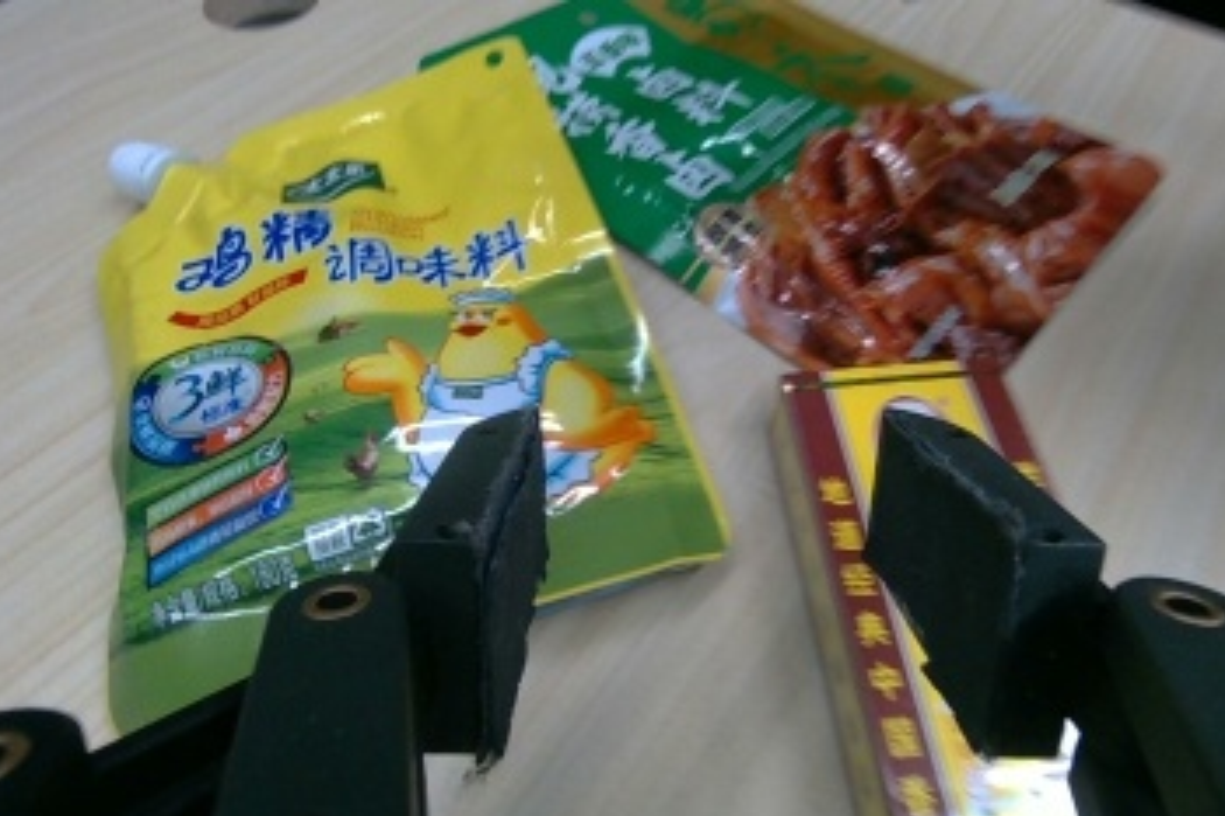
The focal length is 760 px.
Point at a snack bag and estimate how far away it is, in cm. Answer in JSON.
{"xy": [362, 288], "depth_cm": 20.9}
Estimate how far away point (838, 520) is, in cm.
17.3
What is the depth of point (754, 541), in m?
0.20
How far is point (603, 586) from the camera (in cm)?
17.4
